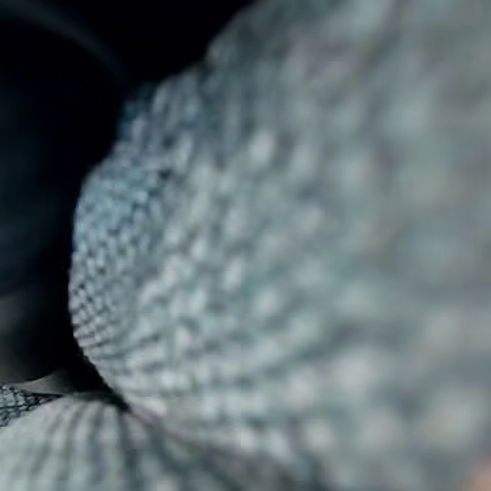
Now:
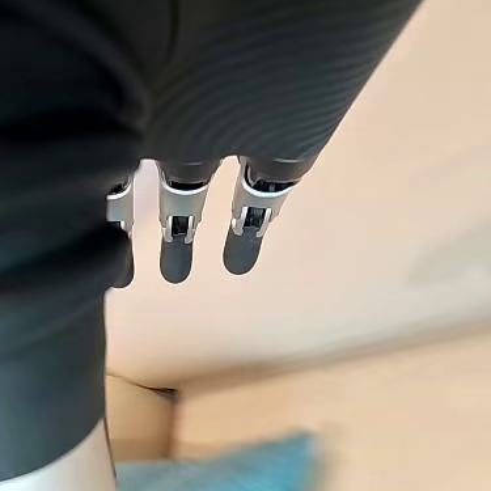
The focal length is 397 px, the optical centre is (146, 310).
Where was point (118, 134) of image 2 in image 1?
on the gripper
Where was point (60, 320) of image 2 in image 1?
on the gripper
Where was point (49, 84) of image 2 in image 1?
on the gripper
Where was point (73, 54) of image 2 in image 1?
on the gripper
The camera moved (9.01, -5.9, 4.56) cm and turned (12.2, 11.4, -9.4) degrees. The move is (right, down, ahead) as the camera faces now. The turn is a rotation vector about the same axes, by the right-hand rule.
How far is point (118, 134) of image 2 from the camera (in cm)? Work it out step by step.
In image 1: it moves with the camera, so can't triangulate
Estimated depth ≈ 5.7 cm
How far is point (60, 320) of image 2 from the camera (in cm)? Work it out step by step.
In image 1: it moves with the camera, so can't triangulate
Estimated depth ≈ 6.1 cm
